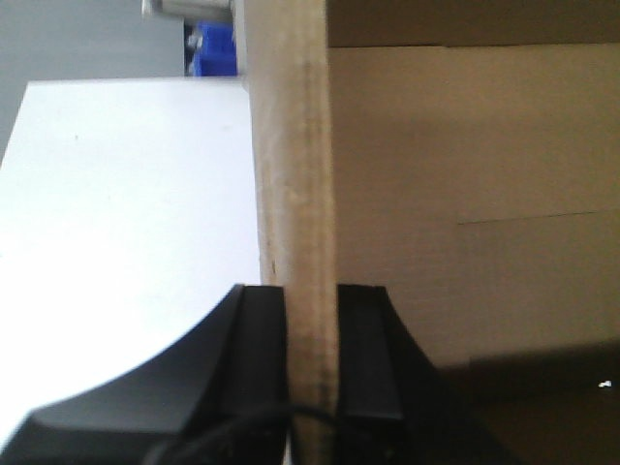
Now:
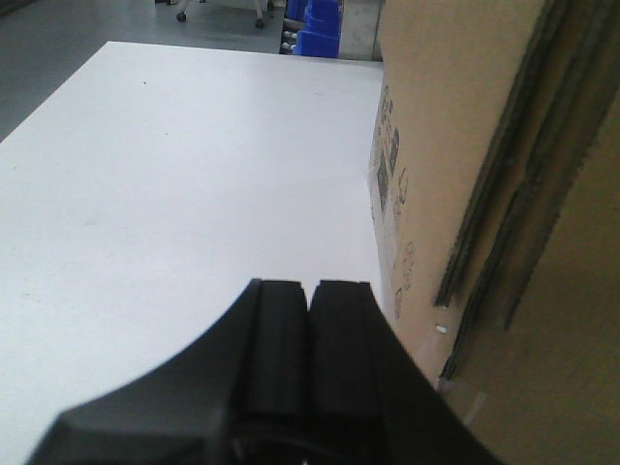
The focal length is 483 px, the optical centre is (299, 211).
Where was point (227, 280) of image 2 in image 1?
hidden
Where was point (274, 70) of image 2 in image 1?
[185, 102]
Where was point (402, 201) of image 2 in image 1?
hidden
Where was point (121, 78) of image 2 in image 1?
[54, 134]
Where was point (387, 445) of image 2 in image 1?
on the gripper
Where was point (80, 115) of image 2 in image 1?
[34, 189]
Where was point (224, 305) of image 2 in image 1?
hidden
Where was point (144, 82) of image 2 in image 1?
[76, 136]
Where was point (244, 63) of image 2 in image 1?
[157, 95]
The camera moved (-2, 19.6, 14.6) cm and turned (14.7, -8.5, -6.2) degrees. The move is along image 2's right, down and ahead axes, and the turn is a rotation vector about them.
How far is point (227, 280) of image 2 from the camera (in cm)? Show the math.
Same point in image 1: hidden, so can't triangulate
Depth ≈ 31.8 cm
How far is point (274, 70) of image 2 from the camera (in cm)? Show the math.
Same point in image 1: (185, 102)
Lens distortion: small
With the camera's turn undone = (185, 102) rotated by (-14.7, 8.5, 6.2) degrees = (266, 221)
Disparity in y = 221 - 70 = 151 px
Pixels from centre = 221 - 211 = 10 px
Depth = (focal length * move down - pixels from centre * move ahead) / disparity = (483 * 19.6 - 10 * 14.6) / 151 = (9466.8 - 146) / 151 = 9320.8 / 151 = 61.7 cm
